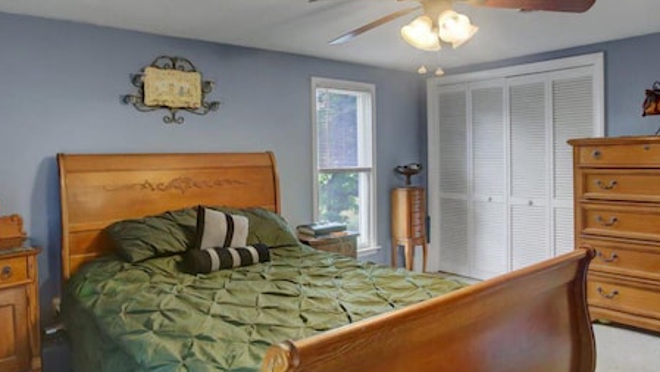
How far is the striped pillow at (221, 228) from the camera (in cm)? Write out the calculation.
Edge pixels: (195, 228), (249, 228)
Real size ≈ 34.9 cm
Size in the image = 249 - 195 = 54 px
Focal length ≈ 480 px
Depth = focal length * real size / size in the image = 480 * 34.9 / 54 = 310.2 cm
